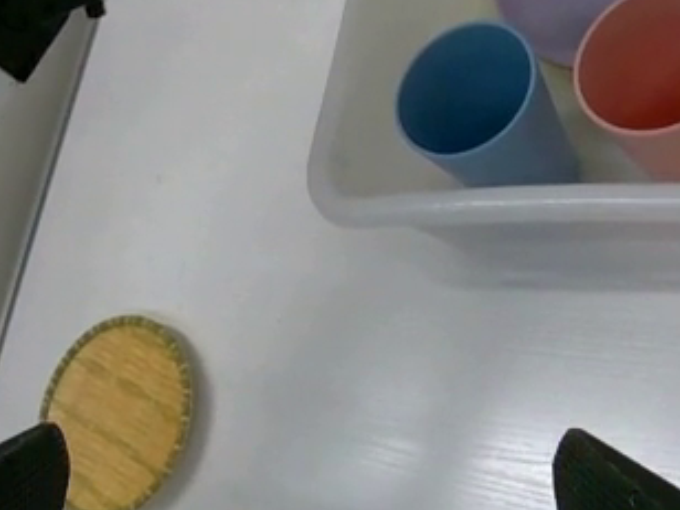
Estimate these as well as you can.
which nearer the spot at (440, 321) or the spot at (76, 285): spot at (440, 321)
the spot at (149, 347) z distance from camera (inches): 29.0
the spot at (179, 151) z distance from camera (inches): 32.0
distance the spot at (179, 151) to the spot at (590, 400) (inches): 17.8
